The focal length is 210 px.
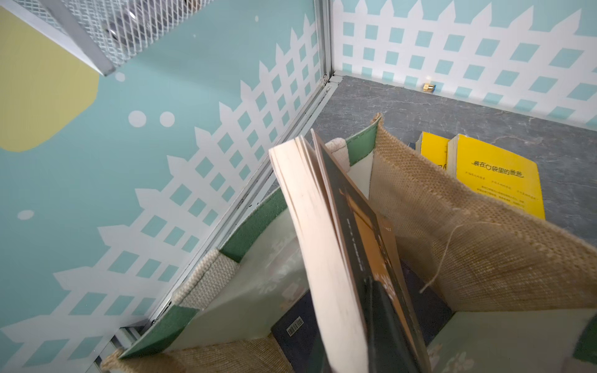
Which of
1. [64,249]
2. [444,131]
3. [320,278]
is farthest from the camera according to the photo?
[444,131]

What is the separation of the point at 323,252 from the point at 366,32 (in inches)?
23.08

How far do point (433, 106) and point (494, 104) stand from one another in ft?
0.35

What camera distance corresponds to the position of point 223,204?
0.41m

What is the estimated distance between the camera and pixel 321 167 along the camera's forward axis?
0.296 ft

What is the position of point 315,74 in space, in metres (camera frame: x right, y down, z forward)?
(0.048, -0.279, 0.578)

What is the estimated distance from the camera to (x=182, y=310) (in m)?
0.13

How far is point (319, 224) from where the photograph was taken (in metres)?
0.08

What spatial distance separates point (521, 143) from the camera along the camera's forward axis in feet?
1.35

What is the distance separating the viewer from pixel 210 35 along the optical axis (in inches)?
12.11

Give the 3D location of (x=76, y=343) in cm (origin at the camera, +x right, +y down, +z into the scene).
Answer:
(-26.9, 18.4, 25.2)

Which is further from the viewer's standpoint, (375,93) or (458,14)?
(375,93)

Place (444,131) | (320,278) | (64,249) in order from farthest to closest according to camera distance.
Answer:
(444,131)
(64,249)
(320,278)

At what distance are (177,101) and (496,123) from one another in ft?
1.94

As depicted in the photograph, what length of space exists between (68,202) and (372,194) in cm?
33.2

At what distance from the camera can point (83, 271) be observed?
26.9 cm

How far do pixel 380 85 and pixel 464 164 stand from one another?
28.9 centimetres

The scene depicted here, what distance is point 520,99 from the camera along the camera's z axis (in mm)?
390

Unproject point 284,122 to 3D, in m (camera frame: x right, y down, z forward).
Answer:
(-0.034, -0.138, 0.513)

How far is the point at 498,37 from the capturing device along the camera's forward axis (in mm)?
371

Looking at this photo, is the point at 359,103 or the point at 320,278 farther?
the point at 359,103

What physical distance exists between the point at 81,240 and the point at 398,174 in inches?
14.54

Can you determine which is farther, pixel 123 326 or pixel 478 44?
pixel 478 44
